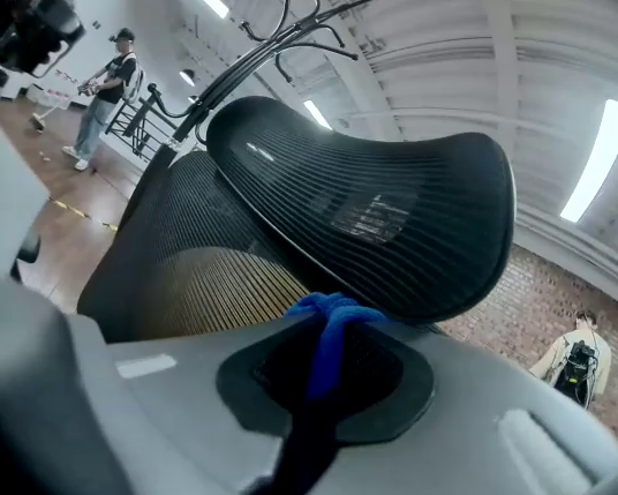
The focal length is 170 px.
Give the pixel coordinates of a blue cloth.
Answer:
(326, 328)

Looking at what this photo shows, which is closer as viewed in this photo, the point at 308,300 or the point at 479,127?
the point at 308,300

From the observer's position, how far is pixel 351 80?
1468 mm

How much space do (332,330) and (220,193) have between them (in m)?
0.215

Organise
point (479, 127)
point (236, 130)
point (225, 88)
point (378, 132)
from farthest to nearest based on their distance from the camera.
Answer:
point (378, 132)
point (479, 127)
point (225, 88)
point (236, 130)

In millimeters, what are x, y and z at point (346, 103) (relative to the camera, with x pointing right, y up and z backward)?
(566, 2388, -2259)

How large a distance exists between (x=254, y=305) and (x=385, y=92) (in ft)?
8.959

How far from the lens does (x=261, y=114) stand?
21.5 cm

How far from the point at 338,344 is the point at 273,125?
262mm

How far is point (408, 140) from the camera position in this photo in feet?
6.938

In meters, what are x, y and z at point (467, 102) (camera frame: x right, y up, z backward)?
(1.584, 1.453, -0.949)

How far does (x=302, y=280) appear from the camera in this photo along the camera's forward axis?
0.135 m

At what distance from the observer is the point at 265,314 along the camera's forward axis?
13.2 cm

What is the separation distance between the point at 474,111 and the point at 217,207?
7.758 ft

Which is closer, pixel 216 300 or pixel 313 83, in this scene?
pixel 216 300

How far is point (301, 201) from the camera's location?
0.149 metres

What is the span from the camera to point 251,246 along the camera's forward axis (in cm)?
16.7

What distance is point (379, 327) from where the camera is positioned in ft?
0.273
